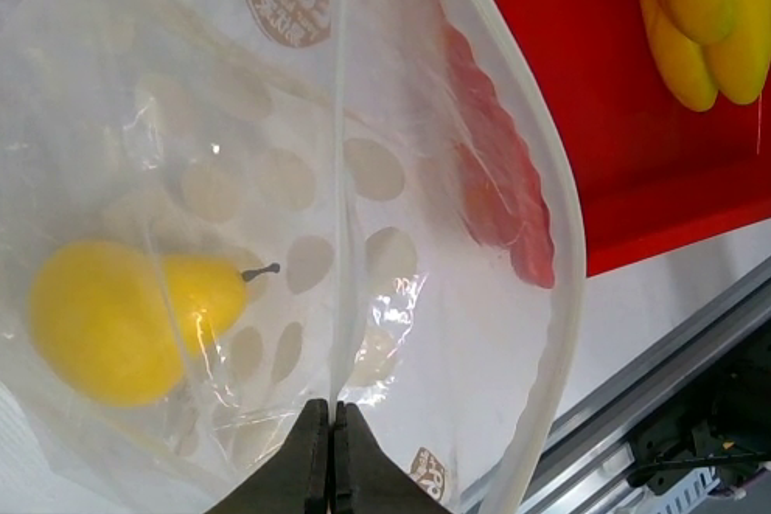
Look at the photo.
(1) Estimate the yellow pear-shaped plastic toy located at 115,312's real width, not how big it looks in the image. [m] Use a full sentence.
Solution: The breadth of the yellow pear-shaped plastic toy located at 115,312 is about 0.087 m.
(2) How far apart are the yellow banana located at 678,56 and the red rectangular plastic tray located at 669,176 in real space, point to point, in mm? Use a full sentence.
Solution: The direct distance between the yellow banana located at 678,56 and the red rectangular plastic tray located at 669,176 works out to 83 mm.
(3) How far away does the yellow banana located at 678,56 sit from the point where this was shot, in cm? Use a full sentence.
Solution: Relative to the camera, the yellow banana located at 678,56 sits at a depth of 37.0 cm.
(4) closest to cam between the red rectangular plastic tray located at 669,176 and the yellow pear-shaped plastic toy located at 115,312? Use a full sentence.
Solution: Between the red rectangular plastic tray located at 669,176 and the yellow pear-shaped plastic toy located at 115,312, the one more in the foreground is the yellow pear-shaped plastic toy.
